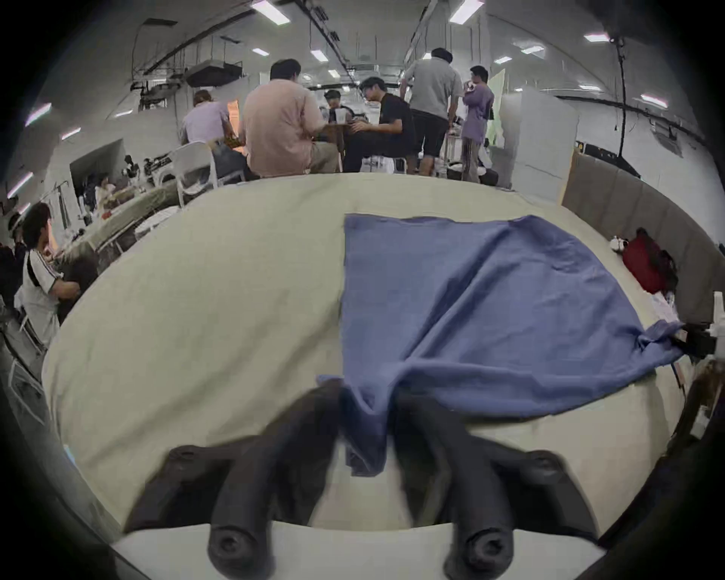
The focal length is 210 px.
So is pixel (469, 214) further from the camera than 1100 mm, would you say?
No
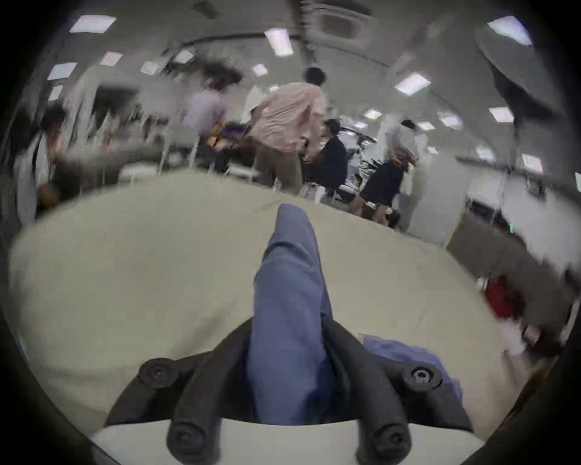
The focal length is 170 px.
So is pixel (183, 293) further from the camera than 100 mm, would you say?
Yes
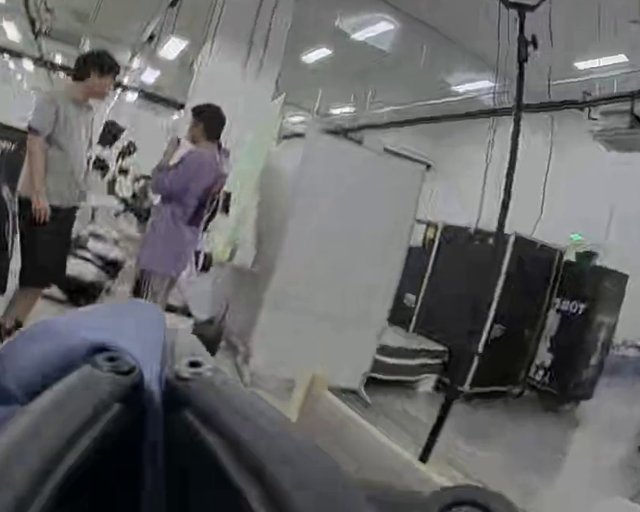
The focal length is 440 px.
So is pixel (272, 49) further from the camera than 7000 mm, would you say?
No
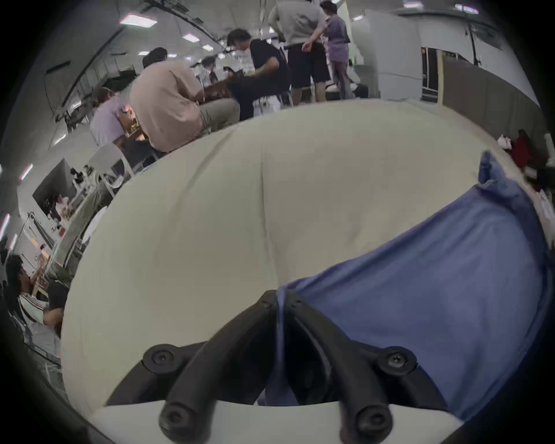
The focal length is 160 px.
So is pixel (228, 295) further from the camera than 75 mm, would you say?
Yes
